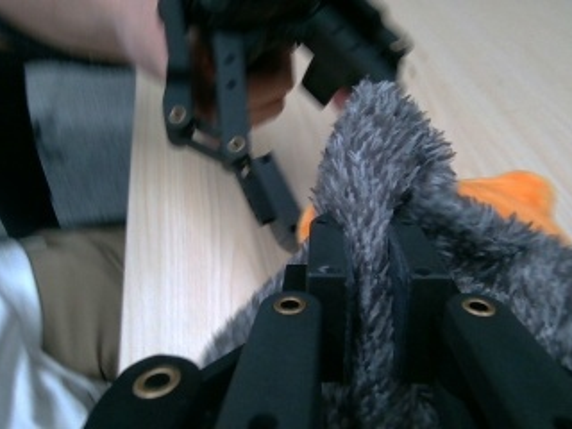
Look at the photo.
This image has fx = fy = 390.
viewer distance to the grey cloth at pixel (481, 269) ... 91 millimeters.
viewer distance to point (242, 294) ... 230 millimeters.
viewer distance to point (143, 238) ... 257 millimeters.
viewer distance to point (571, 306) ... 80 millimeters.
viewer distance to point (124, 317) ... 223 millimeters.
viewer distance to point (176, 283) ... 236 millimeters.
